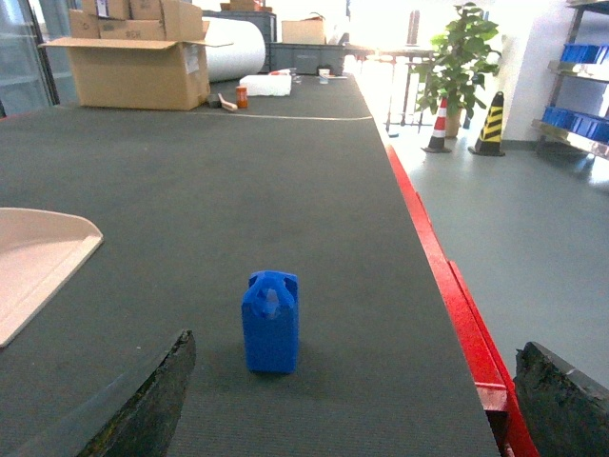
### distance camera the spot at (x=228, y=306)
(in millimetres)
434

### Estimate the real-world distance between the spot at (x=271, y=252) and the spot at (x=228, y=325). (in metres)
0.161

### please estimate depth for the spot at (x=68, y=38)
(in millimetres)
1359

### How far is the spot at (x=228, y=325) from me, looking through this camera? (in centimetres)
40.5

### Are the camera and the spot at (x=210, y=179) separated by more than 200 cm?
No.

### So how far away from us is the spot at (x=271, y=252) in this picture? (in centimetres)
54.6

